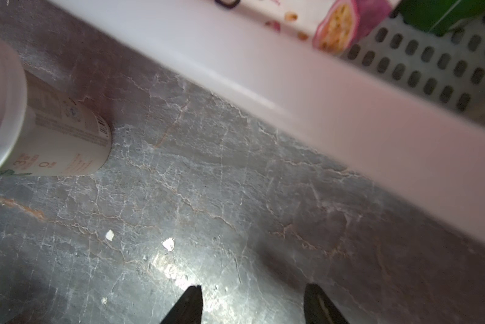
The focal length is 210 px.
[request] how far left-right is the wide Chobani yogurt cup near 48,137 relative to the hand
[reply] left 114mm
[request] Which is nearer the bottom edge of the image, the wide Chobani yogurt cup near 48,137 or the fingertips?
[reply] the fingertips
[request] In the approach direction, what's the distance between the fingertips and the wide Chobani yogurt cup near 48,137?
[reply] approx. 49mm
